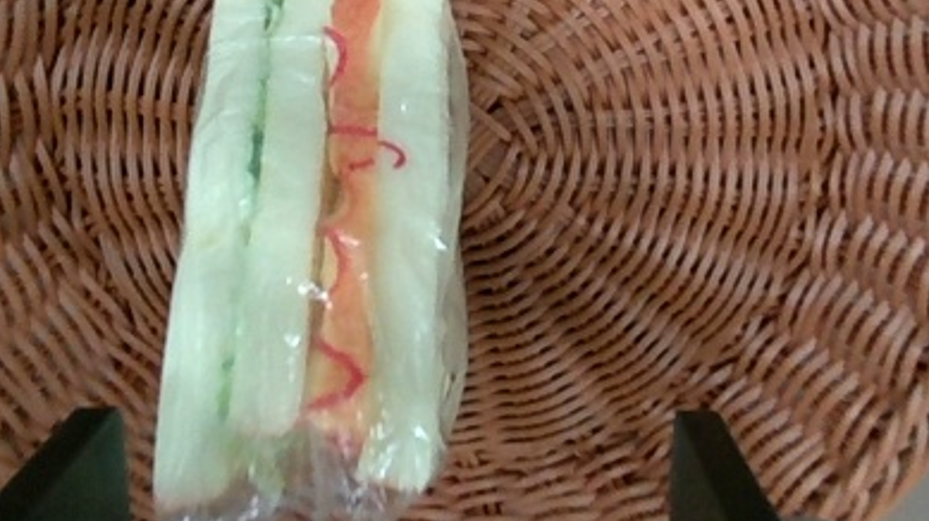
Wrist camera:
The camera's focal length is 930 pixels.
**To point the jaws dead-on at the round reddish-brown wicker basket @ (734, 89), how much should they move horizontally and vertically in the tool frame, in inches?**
Right 3.3 inches, up 1.8 inches.

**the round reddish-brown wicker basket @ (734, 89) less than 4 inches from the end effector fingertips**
No.

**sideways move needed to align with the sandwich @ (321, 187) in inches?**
Left 0.7 inches.

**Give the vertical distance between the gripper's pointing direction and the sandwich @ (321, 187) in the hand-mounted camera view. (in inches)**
Up 1.5 inches.

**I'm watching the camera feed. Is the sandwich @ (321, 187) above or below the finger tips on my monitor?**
Above.

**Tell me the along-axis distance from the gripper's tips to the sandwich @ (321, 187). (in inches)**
0.7 inches.

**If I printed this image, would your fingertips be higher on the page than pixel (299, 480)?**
Yes.

